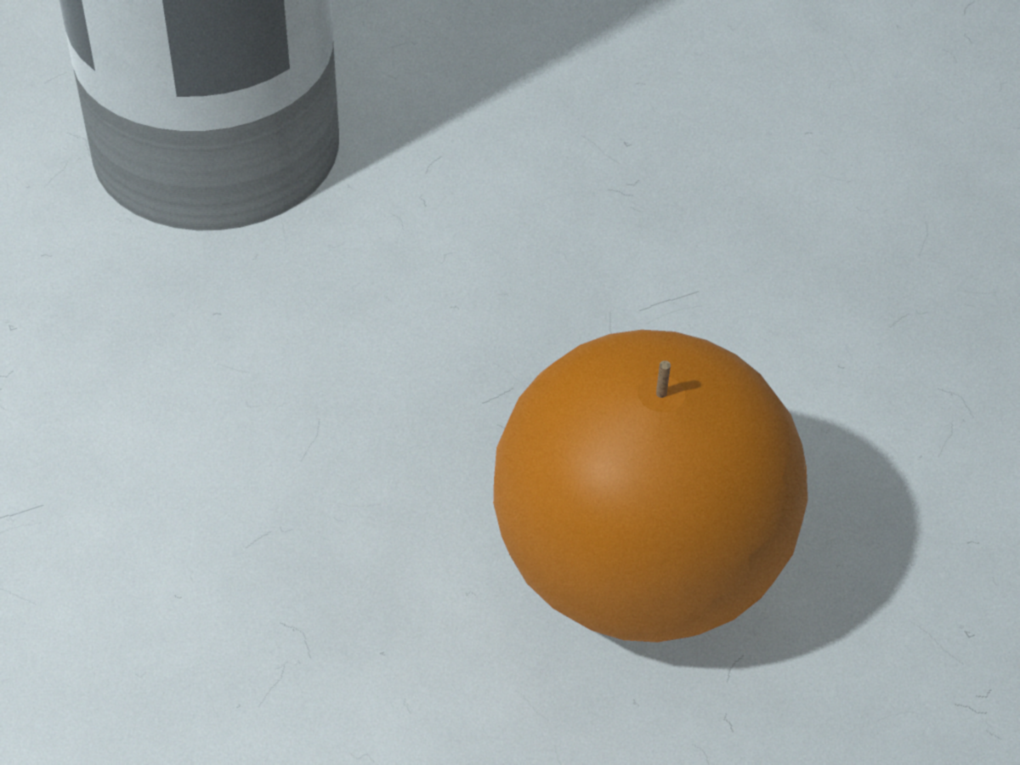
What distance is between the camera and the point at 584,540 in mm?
433

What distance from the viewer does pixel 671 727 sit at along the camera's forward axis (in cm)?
46.2

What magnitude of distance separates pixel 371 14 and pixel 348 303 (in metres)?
0.13

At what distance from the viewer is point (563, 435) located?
43.7 centimetres

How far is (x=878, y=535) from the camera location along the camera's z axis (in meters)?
0.50

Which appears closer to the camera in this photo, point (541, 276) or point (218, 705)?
point (218, 705)

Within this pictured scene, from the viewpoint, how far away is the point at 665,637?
0.45 m

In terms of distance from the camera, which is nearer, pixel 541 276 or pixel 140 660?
pixel 140 660

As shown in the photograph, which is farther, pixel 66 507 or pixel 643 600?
pixel 66 507

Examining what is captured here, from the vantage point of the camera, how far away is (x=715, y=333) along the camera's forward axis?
54.3 centimetres

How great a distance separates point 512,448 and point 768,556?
65 millimetres

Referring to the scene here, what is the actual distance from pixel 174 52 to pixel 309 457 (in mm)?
115

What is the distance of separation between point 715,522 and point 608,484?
0.03 m

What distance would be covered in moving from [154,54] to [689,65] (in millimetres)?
186

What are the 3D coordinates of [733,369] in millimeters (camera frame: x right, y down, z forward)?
(53, -3, 449)

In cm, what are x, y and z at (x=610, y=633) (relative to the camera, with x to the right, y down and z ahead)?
(2.4, 6.0, 45.3)

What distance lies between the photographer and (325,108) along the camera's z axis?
56.1cm

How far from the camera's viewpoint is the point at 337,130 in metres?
0.58

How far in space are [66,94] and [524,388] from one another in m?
0.18

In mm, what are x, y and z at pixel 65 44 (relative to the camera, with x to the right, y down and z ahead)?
(-144, -109, 616)

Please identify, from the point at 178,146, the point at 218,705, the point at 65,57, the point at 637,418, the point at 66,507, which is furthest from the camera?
the point at 65,57

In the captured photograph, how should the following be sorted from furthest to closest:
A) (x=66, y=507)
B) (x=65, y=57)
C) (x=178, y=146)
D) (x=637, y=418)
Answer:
(x=65, y=57)
(x=178, y=146)
(x=66, y=507)
(x=637, y=418)

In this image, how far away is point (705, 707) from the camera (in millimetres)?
466
